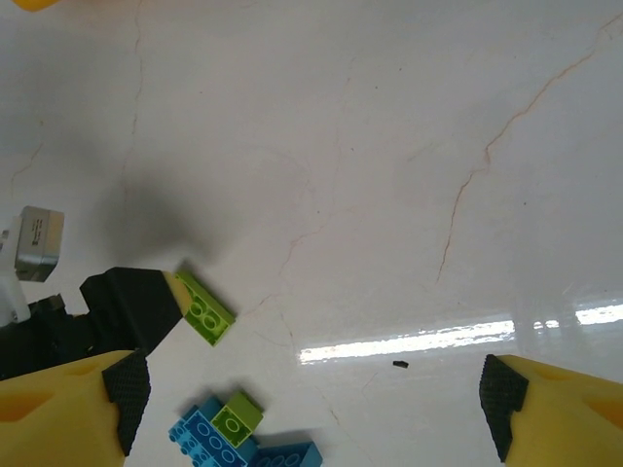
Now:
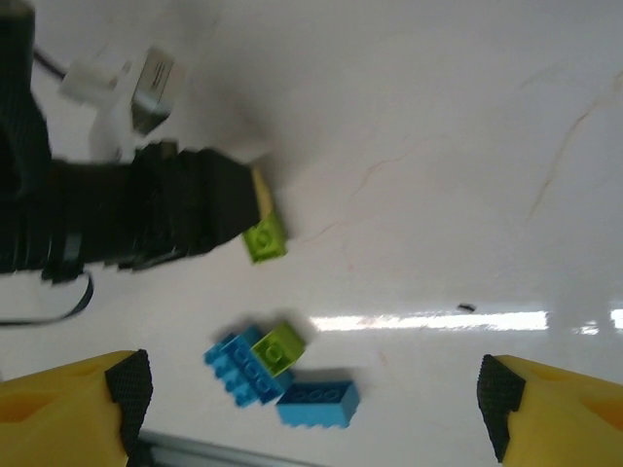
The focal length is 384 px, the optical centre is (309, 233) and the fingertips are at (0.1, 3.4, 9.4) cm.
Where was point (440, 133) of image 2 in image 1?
[349, 204]
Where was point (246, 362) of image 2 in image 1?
[209, 435]
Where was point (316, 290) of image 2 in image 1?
[264, 357]
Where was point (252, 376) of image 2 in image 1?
[217, 447]
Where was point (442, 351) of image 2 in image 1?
[387, 405]
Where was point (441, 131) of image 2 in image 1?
[350, 203]
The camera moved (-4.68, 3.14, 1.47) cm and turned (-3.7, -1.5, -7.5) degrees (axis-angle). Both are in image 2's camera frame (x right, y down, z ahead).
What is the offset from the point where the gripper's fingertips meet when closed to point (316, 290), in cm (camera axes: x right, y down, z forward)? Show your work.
In image 1: (264, 357)
Lens distortion: small
Corrected for the turn = (264, 357) rotated by (3.7, 1.5, 7.5) degrees = (261, 324)
Parallax in x = 261 - 316 = -55 px
Pixels from centre = 261 - 309 = -48 px
Depth = (focal length * move right - pixels from centre * move ahead) / parallax = (384 * (-4.68) - (-48) * 1.47) / (-55) = (-1797.12 - (-70.56)) / (-55) = -1726.56 / (-55) = 31.4 cm
Right of the camera = (x - centre x) * depth / focal length = (316 - 309) * 31.4 / 384 = 0.6 cm
Down from the camera = (y - centre y) * depth / focal length = (290 - 233) * 31.4 / 384 = 4.7 cm
Offset = (right, down, depth) - fingertips = (0.6, 4.7, 31.4) - (0.1, 3.4, 9.4) = (0.5, 1.3, 22.0) cm
Would the fingertips close on that exact spot? no
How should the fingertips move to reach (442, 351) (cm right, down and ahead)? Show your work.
In image 1: (387, 405)
Lens distortion: small
Corrected for the turn = (387, 405) rotated by (3.7, 1.5, 7.5) degrees = (374, 386)
Parallax in x = 374 - 442 = -68 px
Pixels from centre = 374 - 309 = 65 px
Depth = (focal length * move right - pixels from centre * move ahead) / parallax = (384 * (-4.68) - 65 * 1.47) / (-68) = (-1797.12 - 95.55) / (-68) = -1892.67 / (-68) = 27.8 cm
Right of the camera = (x - centre x) * depth / focal length = (442 - 309) * 27.8 / 384 = 9.6 cm
Down from the camera = (y - centre y) * depth / focal length = (351 - 233) * 27.8 / 384 = 8.5 cm
Offset = (right, down, depth) - fingertips = (9.6, 8.5, 27.8) - (0.1, 3.4, 9.4) = (9.5, 5.1, 18.4) cm
Would the fingertips close on that exact spot? no
